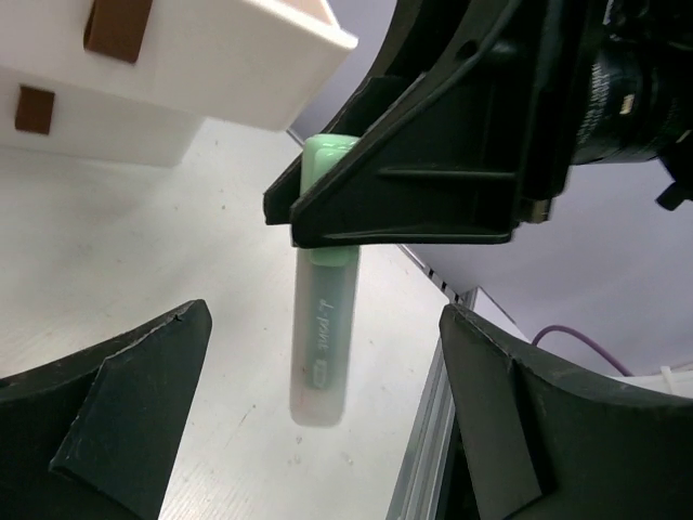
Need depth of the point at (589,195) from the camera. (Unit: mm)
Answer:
558 millimeters
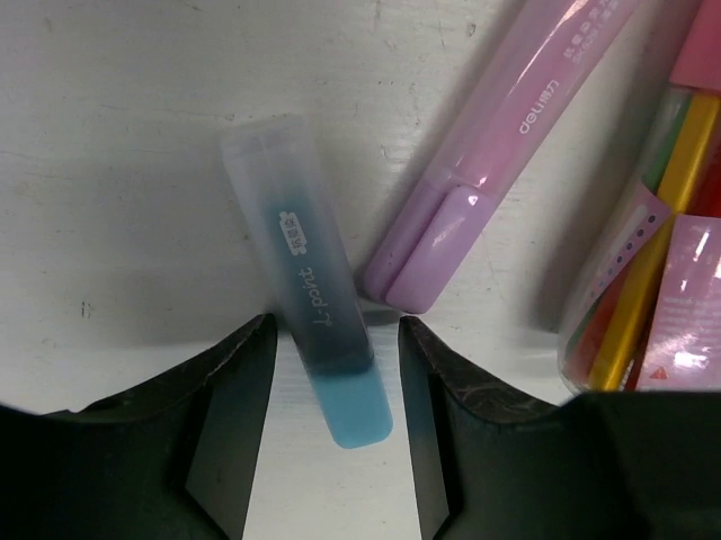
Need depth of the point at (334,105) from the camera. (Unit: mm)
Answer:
115 millimeters
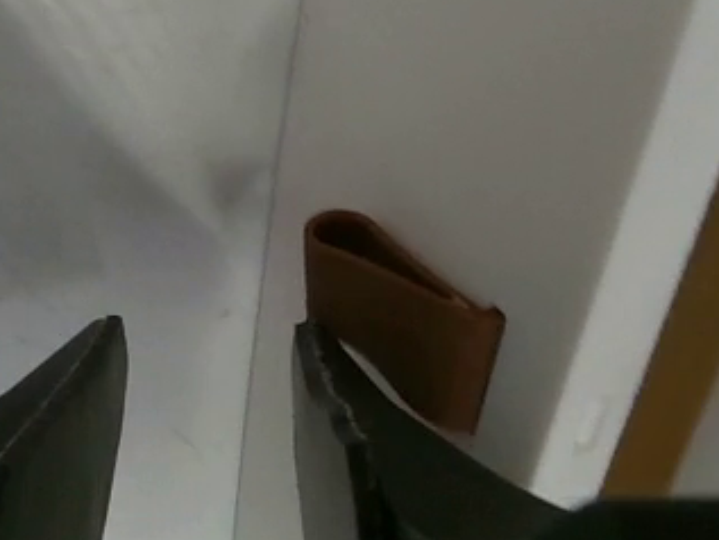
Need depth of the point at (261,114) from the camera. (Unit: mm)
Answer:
161 millimeters
